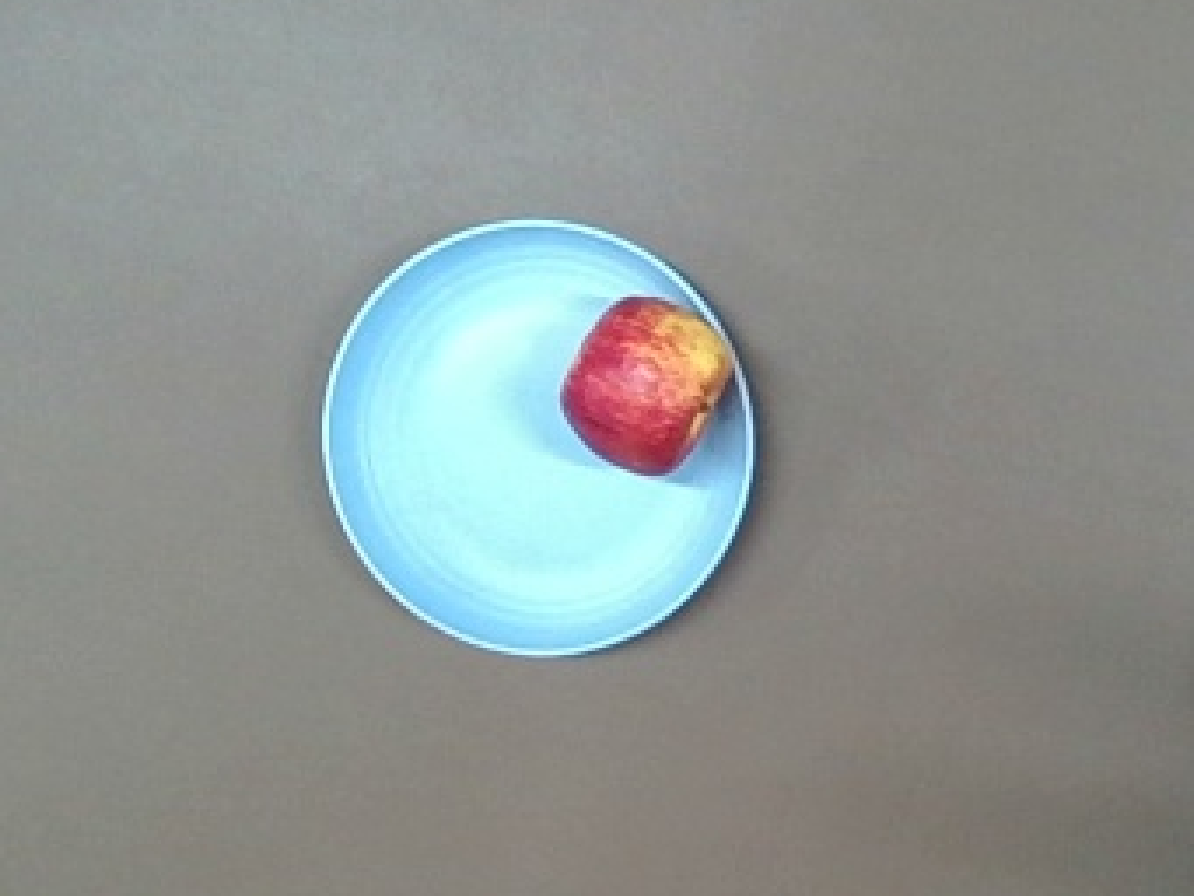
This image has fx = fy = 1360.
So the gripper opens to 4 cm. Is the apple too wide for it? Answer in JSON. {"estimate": true}
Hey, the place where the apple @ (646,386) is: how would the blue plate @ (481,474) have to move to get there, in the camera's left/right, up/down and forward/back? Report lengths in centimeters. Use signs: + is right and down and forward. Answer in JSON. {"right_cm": 8.3, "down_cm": -3.0, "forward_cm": -8.0}
